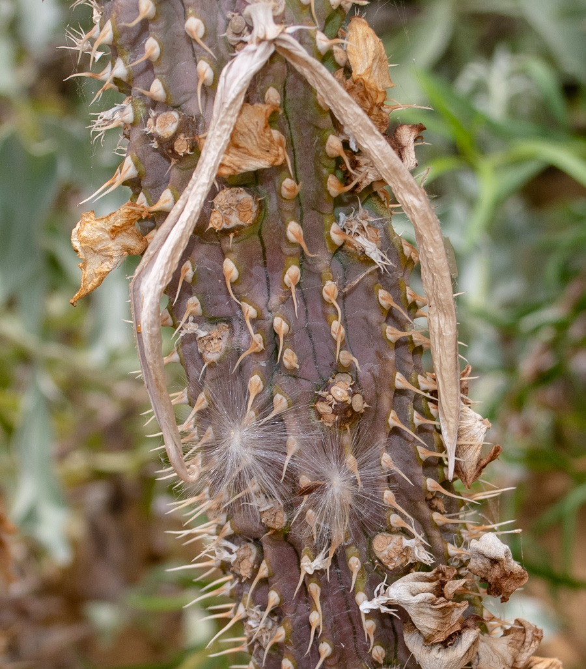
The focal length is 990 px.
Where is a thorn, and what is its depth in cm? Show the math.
Position in the image: (116, 178)
Opposite edges: (80, 204), (133, 164)
Size in the image = √((133 − 80)² + (204 − 164)²) = 66 px
True size ≈ 1.2 cm
Depth = focal length × true size / size in the image = 990 × 1.2 / 66 = 18.0 cm
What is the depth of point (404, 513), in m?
0.177
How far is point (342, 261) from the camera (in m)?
0.176
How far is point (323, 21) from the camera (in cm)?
17.0
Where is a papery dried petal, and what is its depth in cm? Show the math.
Position in the image: (105, 243)
Opposite edges: (71, 302), (137, 204)
Size in the image = √((137 − 71)² + (302 − 204)²) = 118 px
True size ≈ 2.1 cm
Depth = focal length × true size / size in the image = 990 × 2.1 / 118 = 17.6 cm
